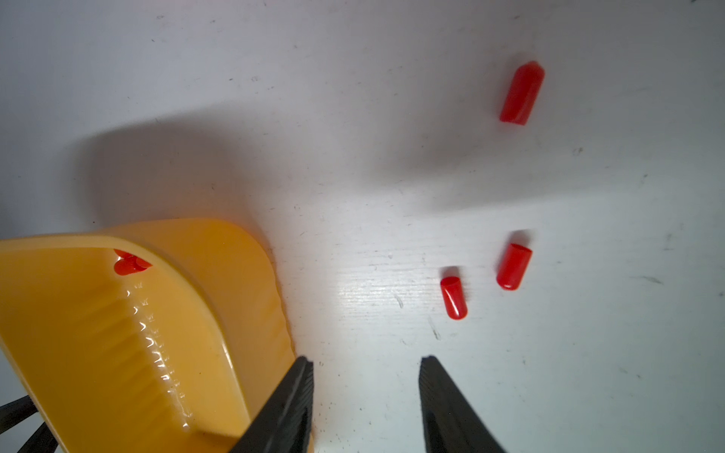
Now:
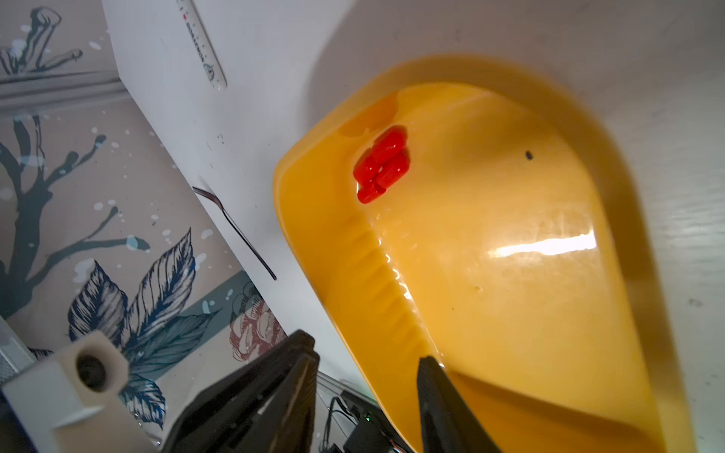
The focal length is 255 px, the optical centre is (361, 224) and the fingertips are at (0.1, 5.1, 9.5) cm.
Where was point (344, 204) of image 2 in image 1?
[94, 273]
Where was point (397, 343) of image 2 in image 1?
[139, 411]
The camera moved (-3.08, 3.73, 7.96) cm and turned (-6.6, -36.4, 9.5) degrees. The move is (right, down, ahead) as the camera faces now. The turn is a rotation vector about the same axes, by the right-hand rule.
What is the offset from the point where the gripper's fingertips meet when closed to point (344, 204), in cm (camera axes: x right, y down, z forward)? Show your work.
Match in image 1: (94, 273)
Lens distortion: small, but non-square pixels can throw off triangulation
Depth ≈ 17.8 cm
Right of the camera = (x − centre x) × depth / focal length = (344 − 361) × 17.8 / 255 = -1.2 cm
Down from the camera = (y − centre y) × depth / focal length = (204 − 224) × 17.8 / 255 = -1.4 cm
Offset = (right, down, depth) − fingertips = (-1.2, -1.4, 17.8) − (0.1, 5.1, 9.5) = (-1.3, -6.5, 8.3) cm
Is that point where the fingertips would close? no
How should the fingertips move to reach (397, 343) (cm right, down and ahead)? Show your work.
Match in image 1: (139, 411)
Lens distortion: small, but non-square pixels can throw off triangulation
Depth ≈ 20.8 cm
Right of the camera ≈ 3.0 cm
Down from the camera ≈ 9.1 cm
Offset = (right, down, depth) − fingertips = (3.0, 9.1, 20.8) − (0.1, 5.1, 9.5) = (2.9, 4.0, 11.3) cm
Is that point where the fingertips would close? no
